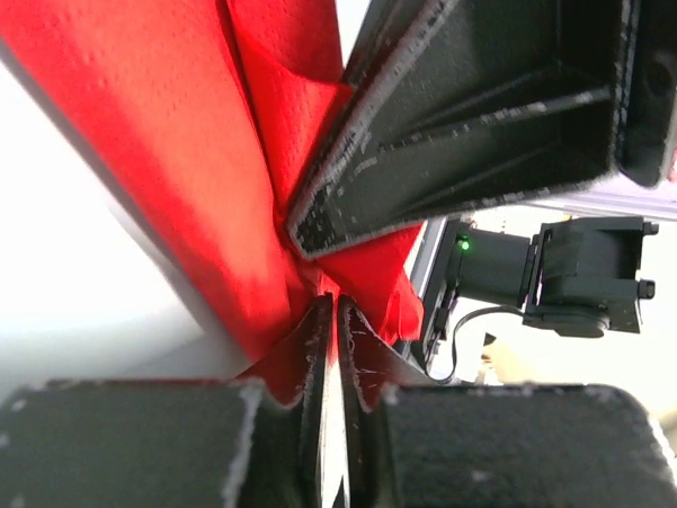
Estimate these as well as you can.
**how far is it the spot at pixel (471, 108) to the spot at pixel (669, 174)
In centimeters, please. Roughly is fine. Just the number.**
4

**is the spot at pixel (187, 169) nearer to camera compared to the spot at pixel (471, 108)
Write 1 for yes and 0 for no.**
1

**Now find how far the spot at pixel (187, 169) is from the spot at pixel (336, 161). In centimeters, please. Roughly is fine. Just the number.**
3

**please estimate depth for the spot at pixel (669, 174)
In centimeters, please. Roughly is fine. Just the number.**
9

**Please tell me the depth of the spot at pixel (471, 317) as seen from the camera. In centimeters, please. Roughly is fine. Just the number.**
38

**Determine whether the spot at pixel (336, 161) is located at a distance greater than 8 centimetres from the camera. Write 1 for yes and 0 for no.**
1

**At what distance from the camera does the spot at pixel (133, 176) appear in centimeters? Roughly is fine. Just the number.**
7

**Say the depth of the spot at pixel (464, 44). In centimeters, please. Roughly is fine. Just the number.**
9

